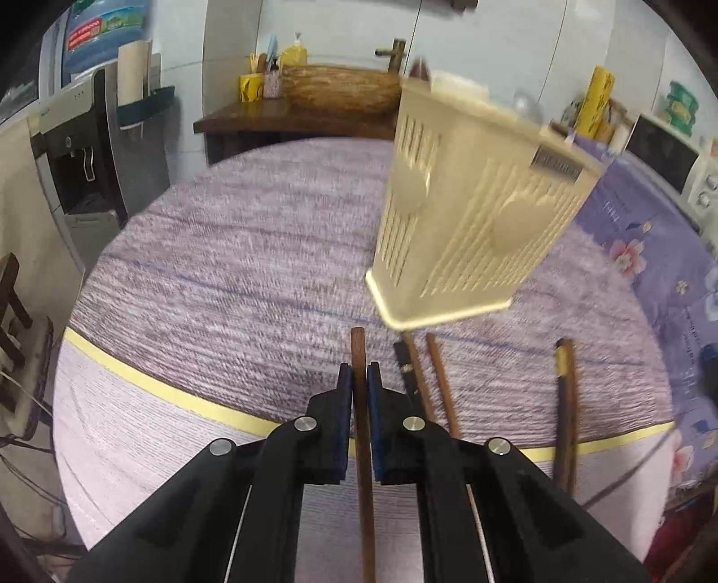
Query: I want to know how far the spot at pixel <164, 448> is from the camera. Use m. Just the number.
Result: 0.115
Query: What depth does the camera see the spot at pixel <422, 363> at? Use m. Just the number.
Result: 0.182
Query: Looking at this photo, is the spot at pixel <319, 185> farther from the camera than the spot at pixel <243, 298>? Reply YES or NO.
Result: YES
Query: Please compute the straight-line distance between the spot at pixel <319, 185> and the spot at pixel <422, 363>. Use m. Just the number.
Result: 0.247
Query: Find the real distance, not the image one, between the spot at pixel <243, 298> and the spot at pixel <369, 334>. Use m. Just the number.
Result: 0.097
Query: Give the 3D distance separating the spot at pixel <186, 357> and the spot at pixel <192, 463>. Use m. Just the number.
Result: 0.122
Query: Tell me how far into the scene the spot at pixel <192, 463> sits, measured from the camera. Use m. Just the number.
Result: 0.055
Query: For this image, determine the depth of the spot at pixel <369, 334>. Use m. Just the number.
Result: 0.192
